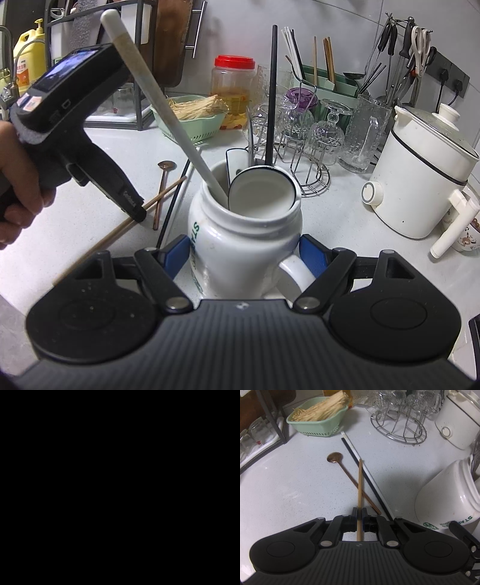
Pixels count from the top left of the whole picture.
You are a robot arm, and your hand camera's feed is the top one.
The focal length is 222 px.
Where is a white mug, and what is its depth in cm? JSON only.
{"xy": [240, 240], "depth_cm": 11.2}
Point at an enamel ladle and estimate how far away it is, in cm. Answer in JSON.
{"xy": [261, 195], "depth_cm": 13.3}
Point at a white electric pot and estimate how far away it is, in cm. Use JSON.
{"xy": [420, 180], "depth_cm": 24.5}
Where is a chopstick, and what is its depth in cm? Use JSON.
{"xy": [168, 190], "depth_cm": 30.9}
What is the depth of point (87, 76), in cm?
10.2
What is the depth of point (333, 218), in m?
0.317
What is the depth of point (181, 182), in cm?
33.0
